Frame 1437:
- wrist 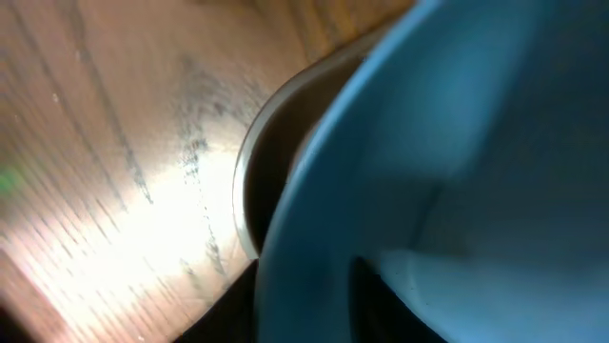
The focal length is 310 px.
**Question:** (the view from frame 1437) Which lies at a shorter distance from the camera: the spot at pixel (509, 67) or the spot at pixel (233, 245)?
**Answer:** The spot at pixel (509, 67), by the look of it.

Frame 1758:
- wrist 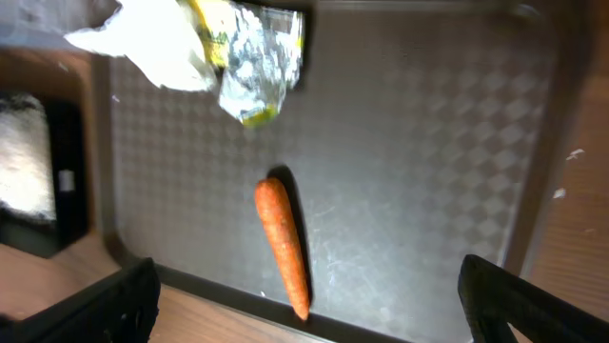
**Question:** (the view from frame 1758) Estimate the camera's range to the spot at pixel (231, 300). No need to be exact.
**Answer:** Maybe 32 centimeters.

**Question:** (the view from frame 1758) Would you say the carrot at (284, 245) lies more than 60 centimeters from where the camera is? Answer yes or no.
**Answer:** No

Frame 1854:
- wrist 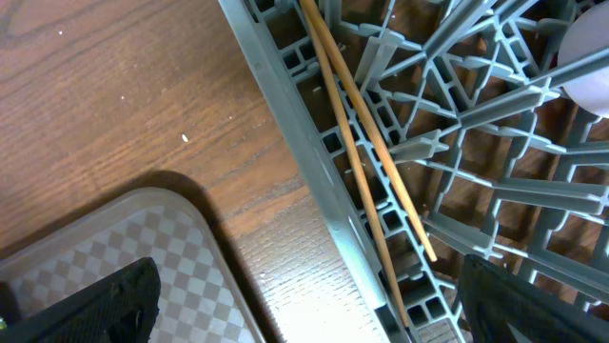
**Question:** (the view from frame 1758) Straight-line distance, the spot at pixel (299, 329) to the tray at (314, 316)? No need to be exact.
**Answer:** That's roughly 2 centimeters.

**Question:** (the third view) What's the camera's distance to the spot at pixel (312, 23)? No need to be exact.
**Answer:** Estimated at 21 centimeters.

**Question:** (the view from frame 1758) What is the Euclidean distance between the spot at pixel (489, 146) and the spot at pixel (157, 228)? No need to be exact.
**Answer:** Around 33 centimeters, point to point.

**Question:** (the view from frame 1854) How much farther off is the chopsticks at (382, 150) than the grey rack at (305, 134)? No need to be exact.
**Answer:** Depth difference is 6 centimeters.

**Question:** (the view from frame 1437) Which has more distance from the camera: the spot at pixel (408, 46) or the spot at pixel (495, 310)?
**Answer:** It's the spot at pixel (495, 310).

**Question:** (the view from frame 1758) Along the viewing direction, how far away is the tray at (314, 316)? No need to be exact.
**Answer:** Approximately 30 centimeters.

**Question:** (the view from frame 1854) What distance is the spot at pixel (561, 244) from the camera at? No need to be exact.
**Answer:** I'd estimate 22 centimeters.

